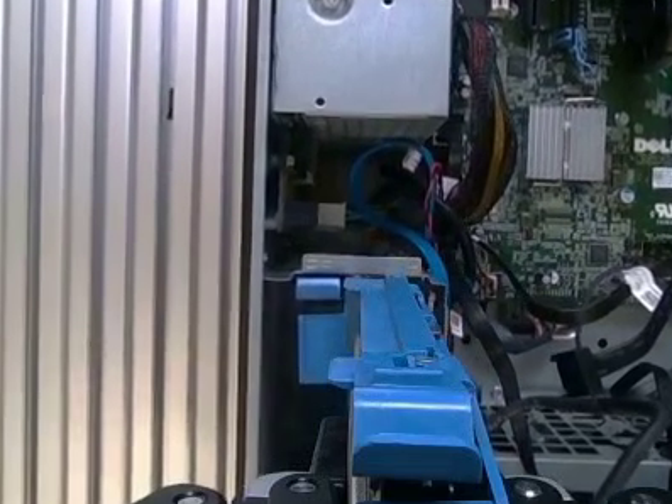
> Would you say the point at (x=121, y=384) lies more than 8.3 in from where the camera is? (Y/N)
Y.
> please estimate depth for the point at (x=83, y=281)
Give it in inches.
Roughly 16.2 in from the viewpoint.
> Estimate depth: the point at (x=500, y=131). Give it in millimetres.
It's 298 mm away.
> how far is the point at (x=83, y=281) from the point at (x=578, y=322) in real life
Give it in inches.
Best guess: 11.5 in.
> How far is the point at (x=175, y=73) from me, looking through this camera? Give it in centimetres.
About 40.6 cm from the camera.
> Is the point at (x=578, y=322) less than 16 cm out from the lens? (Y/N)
N.
